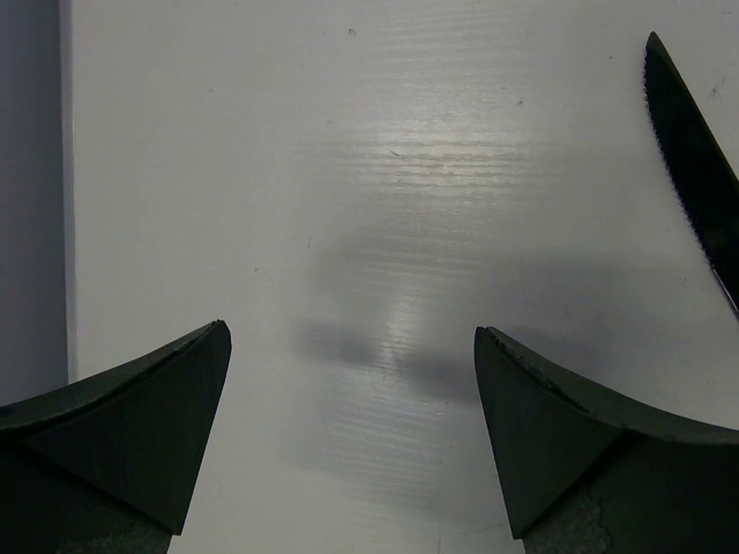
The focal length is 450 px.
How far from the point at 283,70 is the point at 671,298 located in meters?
0.19

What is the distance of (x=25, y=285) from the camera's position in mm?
259

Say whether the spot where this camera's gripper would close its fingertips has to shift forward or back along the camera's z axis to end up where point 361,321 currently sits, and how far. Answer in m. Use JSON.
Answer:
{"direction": "forward", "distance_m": 0.056}

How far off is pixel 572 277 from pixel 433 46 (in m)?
0.11

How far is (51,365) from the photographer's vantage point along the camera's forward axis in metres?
0.28

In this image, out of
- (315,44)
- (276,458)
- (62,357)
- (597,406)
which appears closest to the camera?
(597,406)

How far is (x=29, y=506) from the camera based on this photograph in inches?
2.53

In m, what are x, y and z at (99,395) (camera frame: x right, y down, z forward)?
(-0.052, 0.022, 0.086)

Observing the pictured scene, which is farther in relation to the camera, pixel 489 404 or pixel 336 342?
pixel 336 342

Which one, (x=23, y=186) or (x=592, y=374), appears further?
(x=23, y=186)

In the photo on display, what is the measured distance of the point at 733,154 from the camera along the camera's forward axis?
16.1 cm

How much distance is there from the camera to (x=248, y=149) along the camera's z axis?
211 mm

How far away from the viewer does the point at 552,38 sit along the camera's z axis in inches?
6.80

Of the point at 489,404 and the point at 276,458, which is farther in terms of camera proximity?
the point at 276,458

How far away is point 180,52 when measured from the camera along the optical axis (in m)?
0.22

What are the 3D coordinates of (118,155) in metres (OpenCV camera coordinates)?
(-0.129, -0.064, 0.231)

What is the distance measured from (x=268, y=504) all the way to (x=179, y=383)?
0.15 m

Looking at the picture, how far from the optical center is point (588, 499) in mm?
73

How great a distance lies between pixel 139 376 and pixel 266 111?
0.486ft

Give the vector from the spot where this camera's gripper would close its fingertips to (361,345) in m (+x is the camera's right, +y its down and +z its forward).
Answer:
(0.003, 0.012, 0.057)

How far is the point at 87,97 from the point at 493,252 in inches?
8.65

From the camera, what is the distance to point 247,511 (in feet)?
0.76

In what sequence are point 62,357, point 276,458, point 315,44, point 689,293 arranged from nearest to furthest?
point 689,293 → point 315,44 → point 276,458 → point 62,357

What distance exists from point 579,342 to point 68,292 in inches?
10.44

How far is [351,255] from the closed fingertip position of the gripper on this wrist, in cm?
6.1

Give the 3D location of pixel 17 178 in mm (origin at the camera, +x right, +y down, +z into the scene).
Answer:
(-192, -56, 246)

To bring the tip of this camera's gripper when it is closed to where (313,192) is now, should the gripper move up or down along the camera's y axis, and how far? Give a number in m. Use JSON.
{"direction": "up", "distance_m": 0.057}
